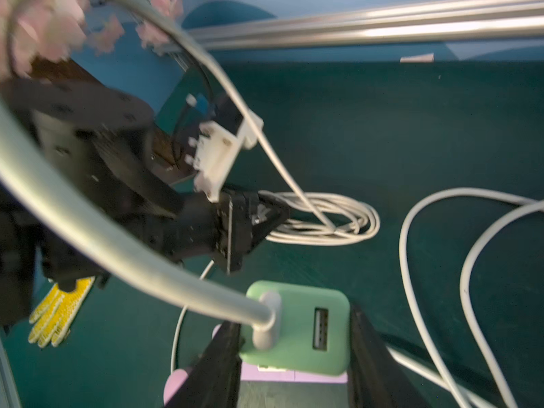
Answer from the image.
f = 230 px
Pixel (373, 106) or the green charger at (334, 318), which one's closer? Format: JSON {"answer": "green charger at (334, 318)"}
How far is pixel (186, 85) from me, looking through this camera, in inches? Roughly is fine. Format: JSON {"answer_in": 24}
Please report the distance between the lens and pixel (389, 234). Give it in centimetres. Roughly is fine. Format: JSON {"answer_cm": 26}
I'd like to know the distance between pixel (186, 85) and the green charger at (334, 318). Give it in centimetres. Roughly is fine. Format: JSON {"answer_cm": 68}
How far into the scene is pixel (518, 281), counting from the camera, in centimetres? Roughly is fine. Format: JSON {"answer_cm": 20}
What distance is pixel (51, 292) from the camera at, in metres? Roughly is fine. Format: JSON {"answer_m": 0.51}
